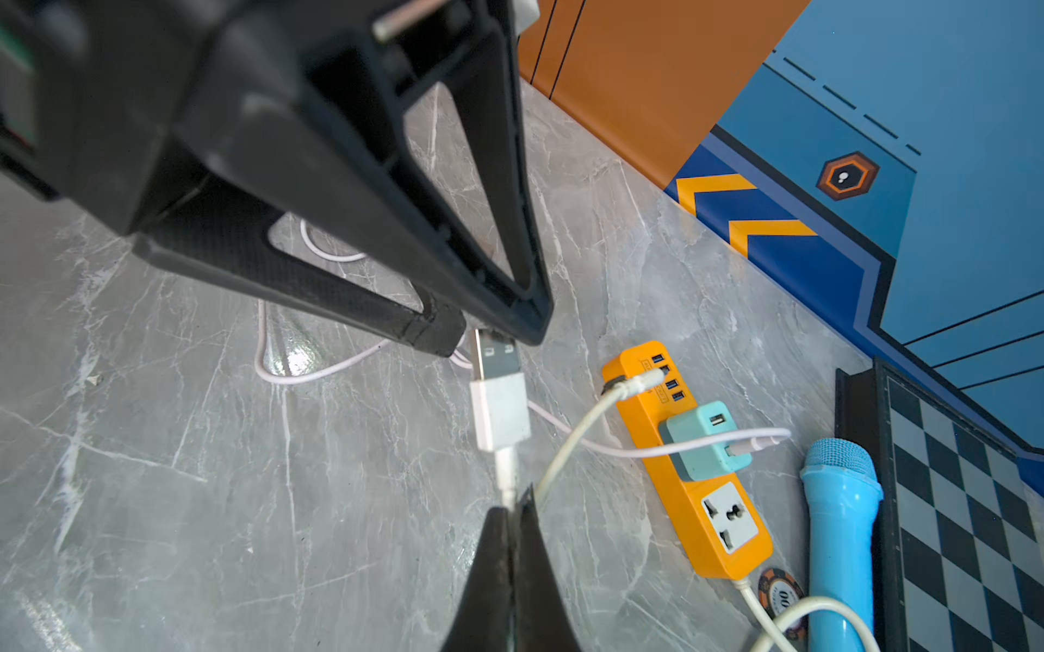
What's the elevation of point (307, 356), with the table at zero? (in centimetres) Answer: 0.0
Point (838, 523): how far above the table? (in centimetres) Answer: 3.3
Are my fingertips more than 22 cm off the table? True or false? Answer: False
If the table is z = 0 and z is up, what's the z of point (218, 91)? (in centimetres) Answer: 23.9
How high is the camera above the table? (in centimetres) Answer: 26.8
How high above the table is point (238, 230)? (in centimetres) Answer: 19.3
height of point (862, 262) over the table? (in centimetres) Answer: 5.5
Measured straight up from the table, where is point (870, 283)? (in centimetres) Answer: 4.4
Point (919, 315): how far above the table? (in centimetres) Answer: 4.8
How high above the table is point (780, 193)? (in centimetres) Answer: 6.1
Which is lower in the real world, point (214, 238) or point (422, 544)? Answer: point (422, 544)
